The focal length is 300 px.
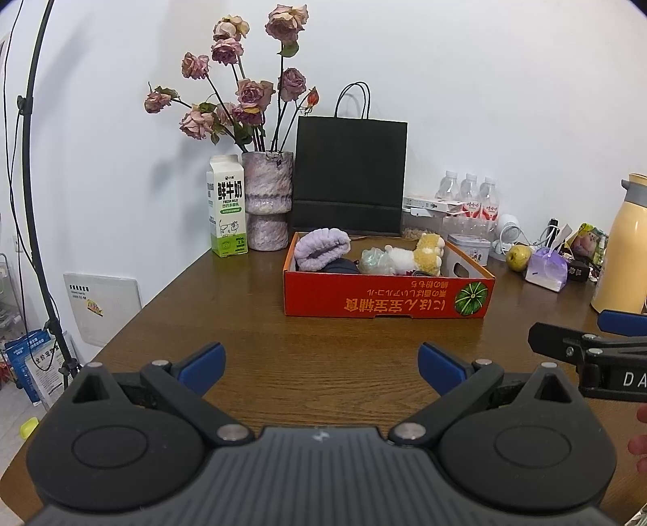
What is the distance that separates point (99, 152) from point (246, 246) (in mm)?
654

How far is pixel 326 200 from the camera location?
685 millimetres

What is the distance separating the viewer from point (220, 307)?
0.46m

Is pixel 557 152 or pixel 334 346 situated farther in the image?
pixel 557 152

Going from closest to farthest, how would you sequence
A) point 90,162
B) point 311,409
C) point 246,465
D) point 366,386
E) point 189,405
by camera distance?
point 246,465
point 189,405
point 311,409
point 366,386
point 90,162

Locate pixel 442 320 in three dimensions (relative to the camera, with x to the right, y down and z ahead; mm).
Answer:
(187, 79, 440)

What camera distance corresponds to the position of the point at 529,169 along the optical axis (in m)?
0.72

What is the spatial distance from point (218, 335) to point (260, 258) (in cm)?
31.4

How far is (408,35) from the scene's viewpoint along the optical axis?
61.5cm

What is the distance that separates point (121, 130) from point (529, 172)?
1273 millimetres

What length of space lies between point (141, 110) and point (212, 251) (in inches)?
20.49

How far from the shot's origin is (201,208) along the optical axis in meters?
0.81

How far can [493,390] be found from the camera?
0.08m

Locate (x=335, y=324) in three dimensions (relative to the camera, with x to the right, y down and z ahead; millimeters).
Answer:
(18, 78, 425)

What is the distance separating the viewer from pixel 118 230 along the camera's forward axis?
83.7 cm

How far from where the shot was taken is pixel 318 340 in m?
0.38

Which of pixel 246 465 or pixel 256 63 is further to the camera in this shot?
pixel 256 63

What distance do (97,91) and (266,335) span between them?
1.01m

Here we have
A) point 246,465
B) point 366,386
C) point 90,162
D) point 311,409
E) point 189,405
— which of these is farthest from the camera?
point 90,162

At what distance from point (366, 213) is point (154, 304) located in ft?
1.61

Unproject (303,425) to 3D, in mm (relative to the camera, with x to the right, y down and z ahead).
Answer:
(-18, 143, 252)

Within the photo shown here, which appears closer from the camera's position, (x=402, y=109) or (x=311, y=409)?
(x=311, y=409)

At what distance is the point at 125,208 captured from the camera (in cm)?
81.2
